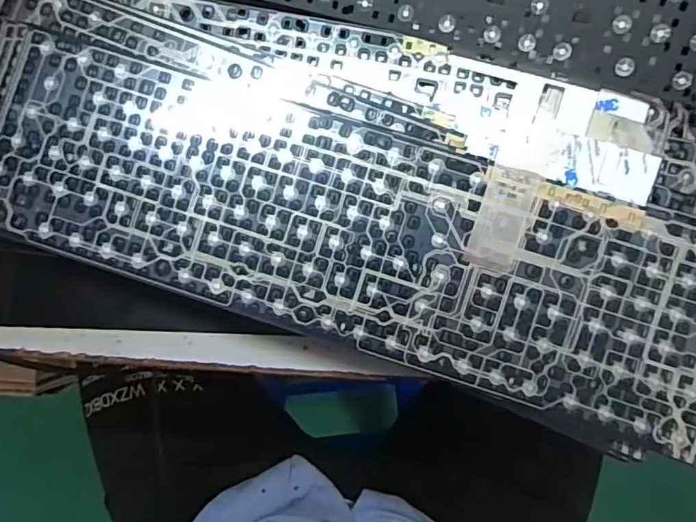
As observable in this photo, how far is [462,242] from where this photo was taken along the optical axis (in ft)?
0.990

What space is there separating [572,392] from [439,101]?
0.177m

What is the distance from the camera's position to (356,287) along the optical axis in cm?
30.4

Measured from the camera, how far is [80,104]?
30.7cm

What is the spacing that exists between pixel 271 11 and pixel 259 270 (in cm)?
14.9

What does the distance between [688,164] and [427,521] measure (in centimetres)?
36.8

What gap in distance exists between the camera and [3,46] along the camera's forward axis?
0.310 metres

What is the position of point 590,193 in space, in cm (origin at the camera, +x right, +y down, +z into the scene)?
(13.1, -3.7, 29.4)

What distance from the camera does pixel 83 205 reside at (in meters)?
0.307

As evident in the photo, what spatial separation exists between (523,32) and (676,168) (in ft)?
0.370

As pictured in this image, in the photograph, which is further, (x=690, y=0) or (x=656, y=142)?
(x=656, y=142)

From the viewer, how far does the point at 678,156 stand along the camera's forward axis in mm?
301

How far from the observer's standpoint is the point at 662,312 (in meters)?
0.298

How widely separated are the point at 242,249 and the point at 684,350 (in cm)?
24.7

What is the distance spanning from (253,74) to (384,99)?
7.7 cm

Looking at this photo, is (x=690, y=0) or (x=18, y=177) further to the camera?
(x=18, y=177)

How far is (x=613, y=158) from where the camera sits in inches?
11.54

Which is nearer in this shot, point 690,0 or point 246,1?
point 690,0

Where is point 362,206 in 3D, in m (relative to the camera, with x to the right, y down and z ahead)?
(0.008, -0.031, 0.303)

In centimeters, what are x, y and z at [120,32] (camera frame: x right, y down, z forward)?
(-13.4, -13.5, 31.1)

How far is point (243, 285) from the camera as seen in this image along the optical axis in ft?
1.001
